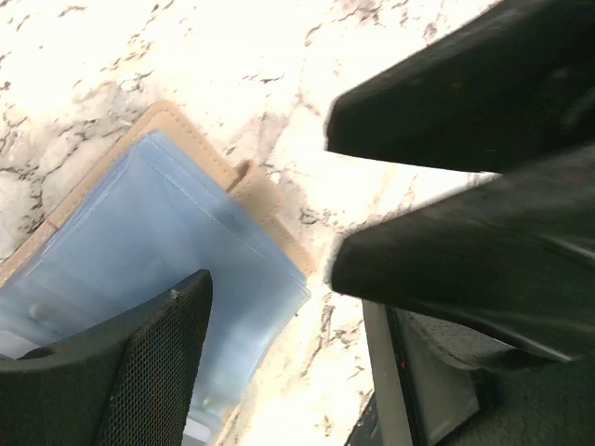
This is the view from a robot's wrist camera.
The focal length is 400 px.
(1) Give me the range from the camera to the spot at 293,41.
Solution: It's 19.7 cm away.
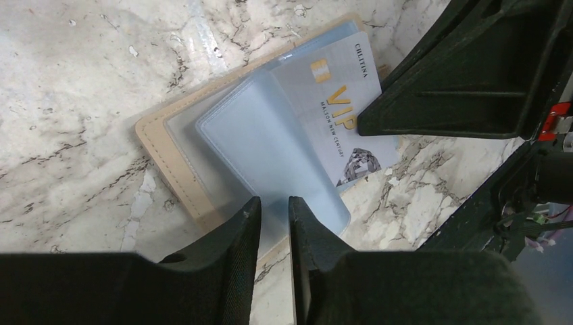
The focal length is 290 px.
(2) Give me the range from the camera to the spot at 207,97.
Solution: It's 14.9 cm away.
